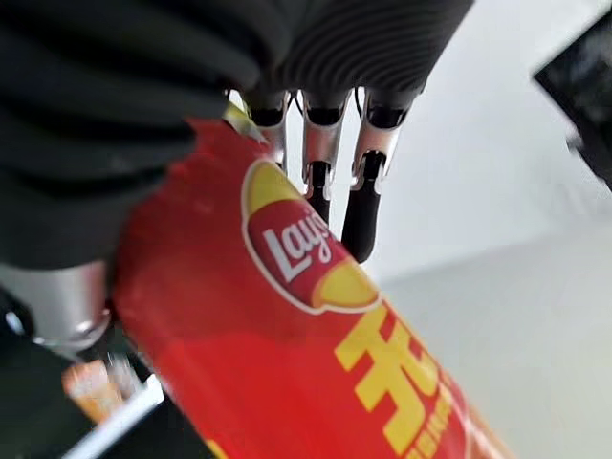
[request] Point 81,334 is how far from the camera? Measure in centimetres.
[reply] ~7.3 cm
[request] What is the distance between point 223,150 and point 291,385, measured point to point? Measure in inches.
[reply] ~2.5 in
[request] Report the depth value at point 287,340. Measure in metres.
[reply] ~0.073 m
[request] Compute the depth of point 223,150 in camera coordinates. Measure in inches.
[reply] ~3.3 in
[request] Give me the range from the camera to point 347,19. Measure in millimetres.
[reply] ~63 mm
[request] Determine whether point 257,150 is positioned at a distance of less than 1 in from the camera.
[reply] no
